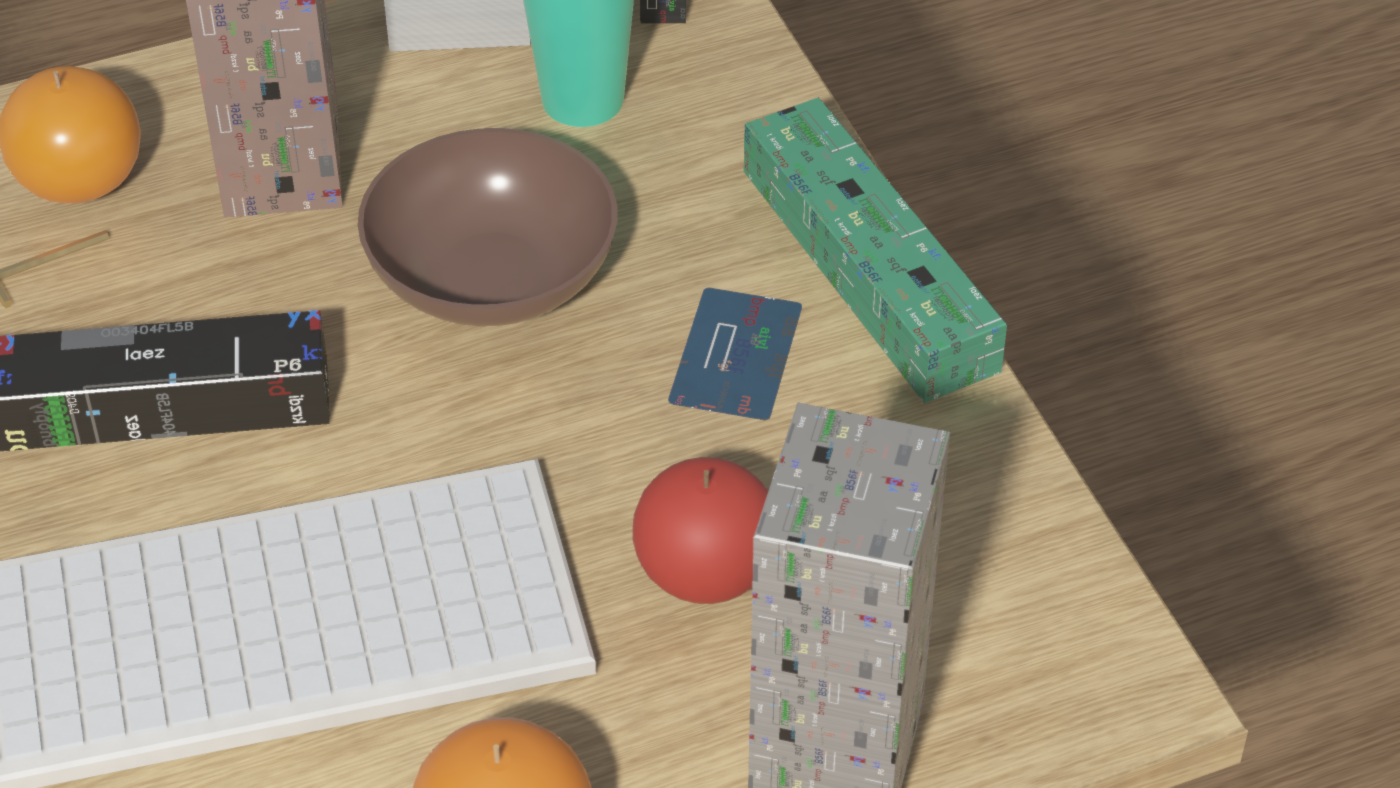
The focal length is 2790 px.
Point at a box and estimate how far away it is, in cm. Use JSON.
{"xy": [874, 250], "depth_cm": 146.0}
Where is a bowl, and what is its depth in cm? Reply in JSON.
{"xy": [488, 225], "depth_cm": 152.0}
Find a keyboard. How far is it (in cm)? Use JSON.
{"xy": [282, 624], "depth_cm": 132.0}
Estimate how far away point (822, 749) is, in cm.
122.4
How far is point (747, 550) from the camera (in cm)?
131.0
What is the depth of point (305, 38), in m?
1.444
